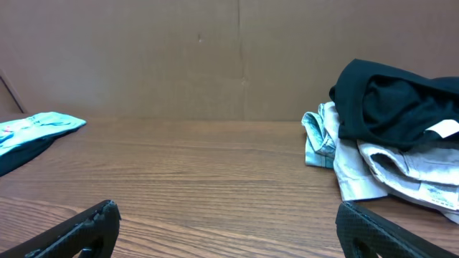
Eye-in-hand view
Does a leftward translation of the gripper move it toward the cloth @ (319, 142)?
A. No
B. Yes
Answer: A
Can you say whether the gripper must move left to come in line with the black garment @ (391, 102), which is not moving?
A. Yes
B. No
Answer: B
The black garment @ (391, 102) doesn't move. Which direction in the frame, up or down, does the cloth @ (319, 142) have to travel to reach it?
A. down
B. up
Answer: B
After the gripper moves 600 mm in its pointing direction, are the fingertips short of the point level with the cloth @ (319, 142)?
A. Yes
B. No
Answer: B
